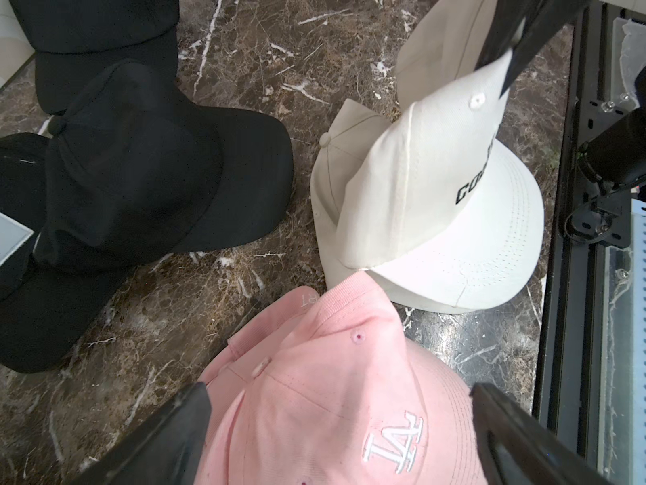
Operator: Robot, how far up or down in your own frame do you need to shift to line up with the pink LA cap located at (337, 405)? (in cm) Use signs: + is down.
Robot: 4.8
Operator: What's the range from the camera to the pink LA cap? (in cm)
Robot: 14.2
